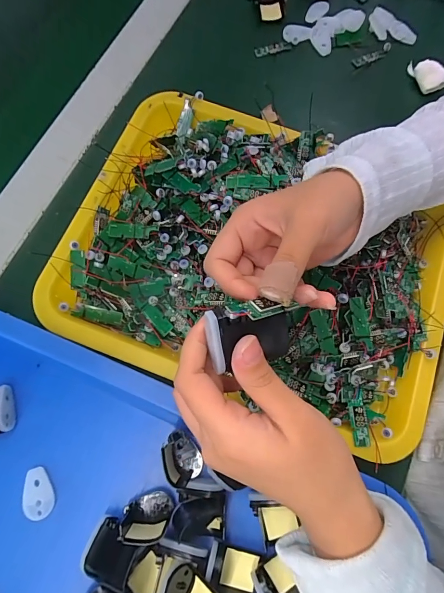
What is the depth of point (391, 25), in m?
0.408
